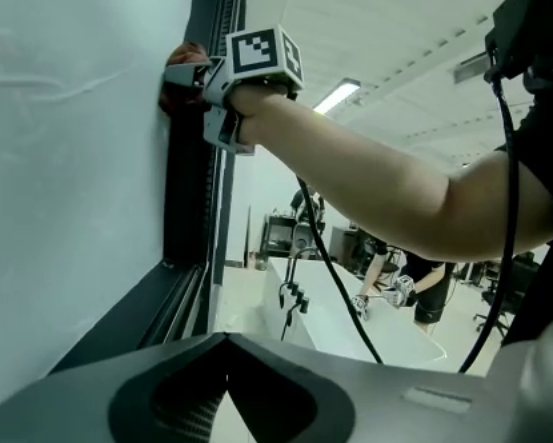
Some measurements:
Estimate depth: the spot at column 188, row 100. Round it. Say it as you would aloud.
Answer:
ten inches
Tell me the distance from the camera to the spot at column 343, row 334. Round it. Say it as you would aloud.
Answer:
thirty-nine inches
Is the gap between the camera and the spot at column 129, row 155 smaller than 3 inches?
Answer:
no
